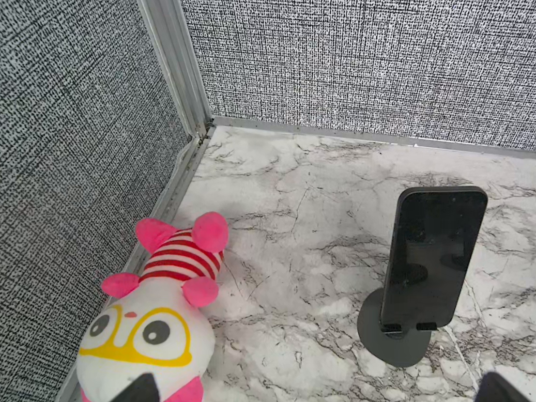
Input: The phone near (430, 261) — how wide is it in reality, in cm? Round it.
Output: Roughly 7 cm
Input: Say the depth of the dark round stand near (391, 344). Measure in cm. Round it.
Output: Roughly 37 cm
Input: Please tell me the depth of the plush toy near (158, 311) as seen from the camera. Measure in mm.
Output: Roughly 304 mm
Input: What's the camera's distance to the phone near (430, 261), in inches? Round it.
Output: Roughly 11 in
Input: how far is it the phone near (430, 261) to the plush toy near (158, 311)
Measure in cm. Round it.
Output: Roughly 25 cm
